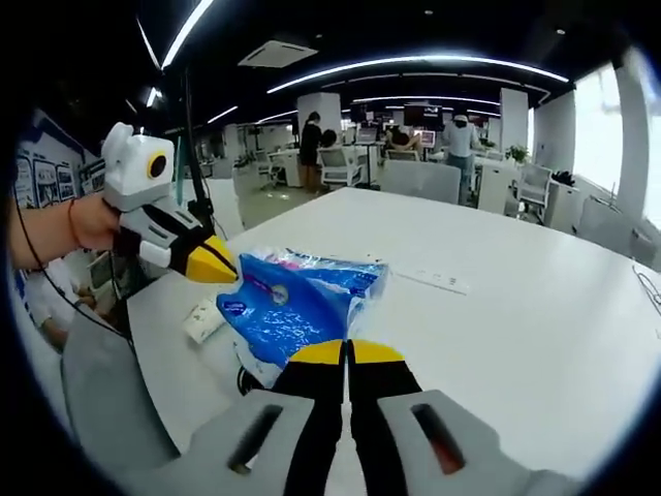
pixel 493,231 or pixel 156,203 in front ... pixel 156,203
lens-to-pixel 293,230 distance ... 747 millimeters
measured distance pixel 270,64 to pixel 304,262 ... 3892 millimeters
greater camera distance (pixel 319,335, pixel 304,262) ... pixel 304,262
pixel 493,231 to pixel 319,335 straight line ... 763 millimeters
pixel 270,64 depth value ... 2534 millimeters
pixel 502,197 ↔ pixel 156,203 distance ... 3267 millimeters
sensor-to-pixel 502,197 distance ... 2328 millimeters
